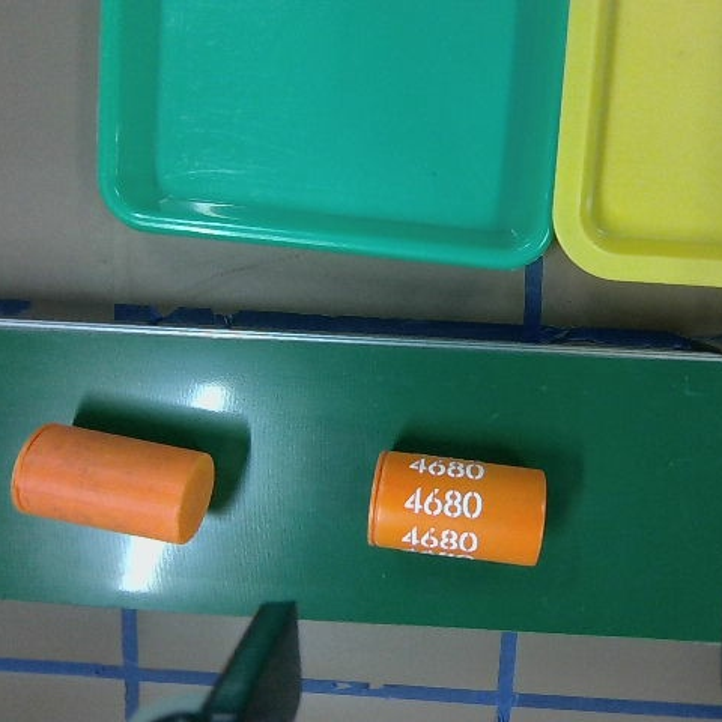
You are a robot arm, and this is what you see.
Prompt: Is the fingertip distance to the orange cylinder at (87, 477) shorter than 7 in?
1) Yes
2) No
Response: 2

